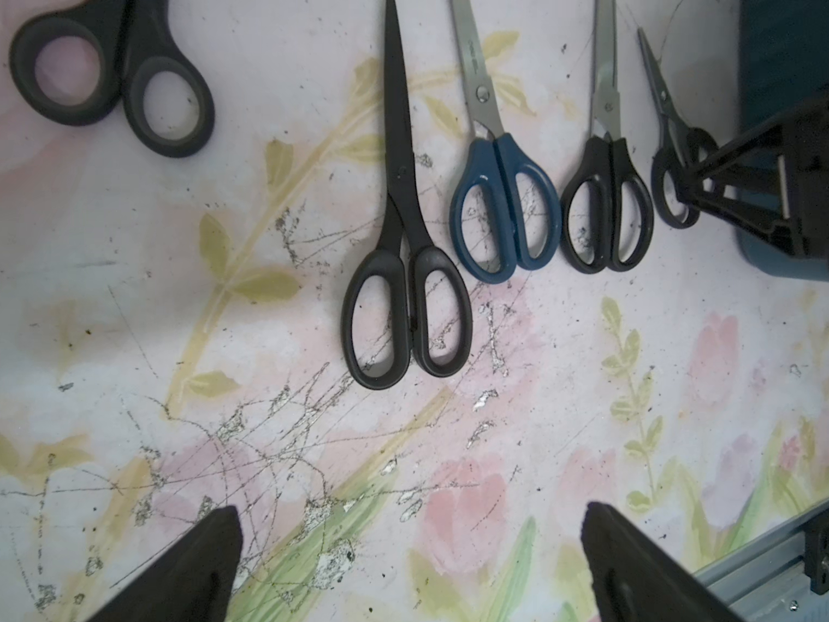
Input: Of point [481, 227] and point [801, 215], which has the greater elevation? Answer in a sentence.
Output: Of point [481, 227] and point [801, 215], point [801, 215] is higher.
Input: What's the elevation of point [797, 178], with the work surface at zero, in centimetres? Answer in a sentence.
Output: Point [797, 178] is 9 cm above the work surface.
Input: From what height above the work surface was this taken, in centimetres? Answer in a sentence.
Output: The camera is 19 cm above the work surface.
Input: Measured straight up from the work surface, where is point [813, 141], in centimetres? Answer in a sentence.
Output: Point [813, 141] is 9 cm above the work surface.
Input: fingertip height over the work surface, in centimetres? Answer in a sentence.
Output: The fingertips are 10 cm off the work surface.
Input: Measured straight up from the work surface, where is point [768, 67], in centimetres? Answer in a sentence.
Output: Measured up from the work surface, point [768, 67] is at 2 cm.
